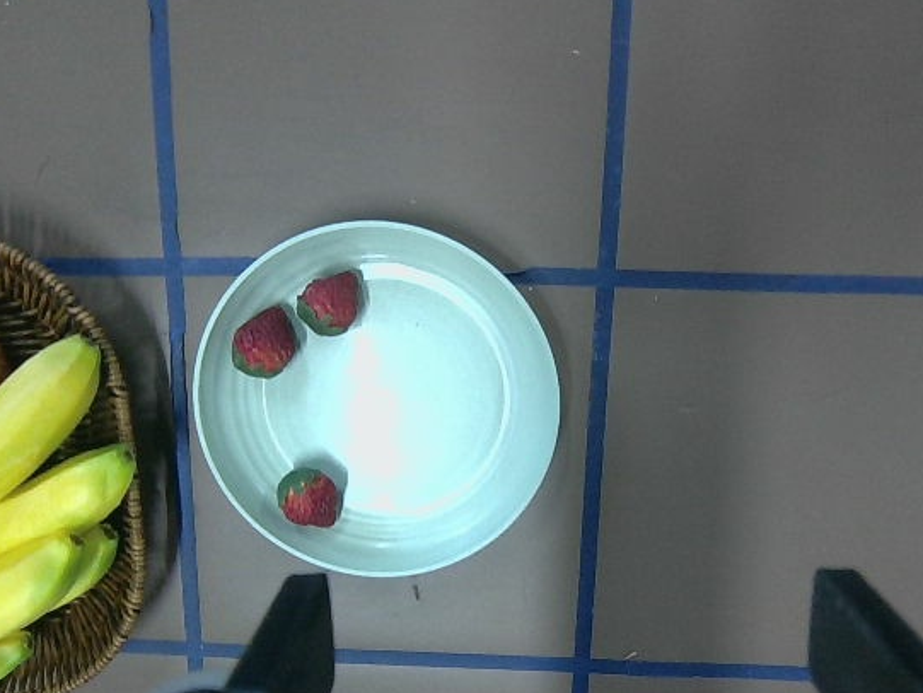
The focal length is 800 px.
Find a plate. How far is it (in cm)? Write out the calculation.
Pixel: (427, 408)
Endpoints: (195, 399), (558, 399)
Size in pixels = 558 − 195 = 363 px
True size ≈ 19.6 cm
Depth = focal length × true size ÷ size in pixels = 800 × 19.6 ÷ 363 = 43.2 cm
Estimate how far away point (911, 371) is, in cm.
44.2
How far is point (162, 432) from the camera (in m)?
0.46
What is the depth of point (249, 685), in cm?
11.0
